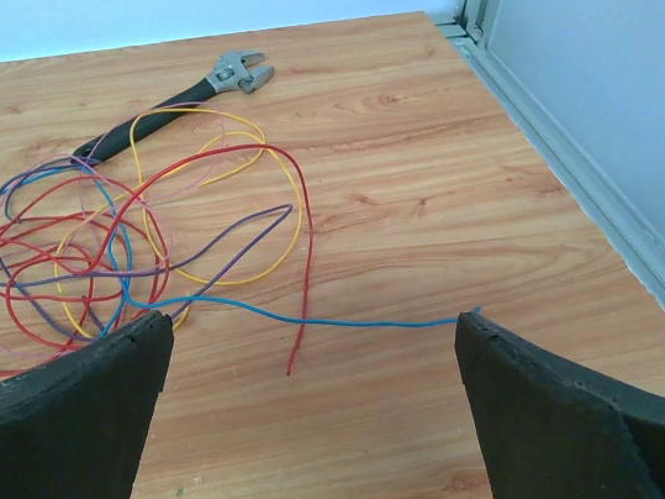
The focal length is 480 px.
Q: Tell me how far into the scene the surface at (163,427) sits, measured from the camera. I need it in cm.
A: The camera is 22.4 cm from the surface at (163,427).
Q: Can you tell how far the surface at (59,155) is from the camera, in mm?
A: Depth: 358 mm.
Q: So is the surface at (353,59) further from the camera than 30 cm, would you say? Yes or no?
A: yes
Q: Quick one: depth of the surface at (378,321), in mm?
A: Maybe 265 mm.
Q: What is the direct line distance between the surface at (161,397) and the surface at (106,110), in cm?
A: The distance is about 27.0 cm.
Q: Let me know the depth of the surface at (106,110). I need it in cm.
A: Around 39.6 cm.
